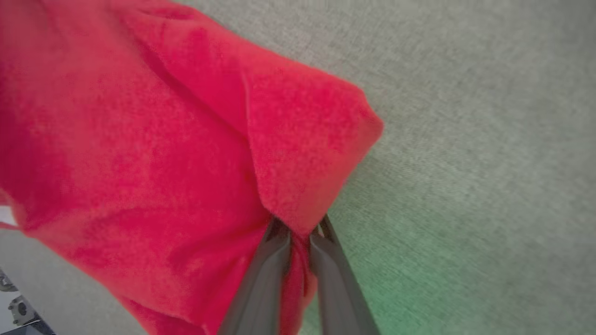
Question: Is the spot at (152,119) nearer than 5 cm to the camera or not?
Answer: No

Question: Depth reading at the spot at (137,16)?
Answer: 11.6 cm

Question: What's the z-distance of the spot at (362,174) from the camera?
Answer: 10.3 cm

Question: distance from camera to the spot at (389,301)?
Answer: 10.1 cm

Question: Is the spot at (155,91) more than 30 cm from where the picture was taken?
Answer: No

